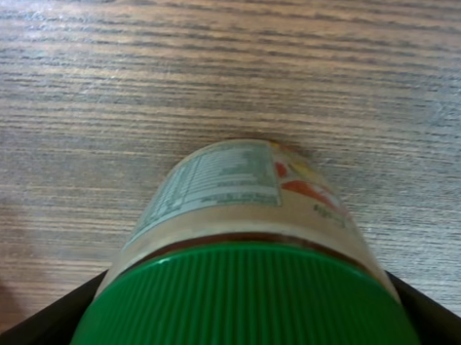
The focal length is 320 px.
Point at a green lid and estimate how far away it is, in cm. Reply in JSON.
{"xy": [229, 292], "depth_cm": 4.8}
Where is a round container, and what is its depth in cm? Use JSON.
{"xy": [245, 267], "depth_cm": 5.1}
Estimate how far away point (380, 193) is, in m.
0.116
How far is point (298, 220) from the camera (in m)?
0.063
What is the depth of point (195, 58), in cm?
9.9
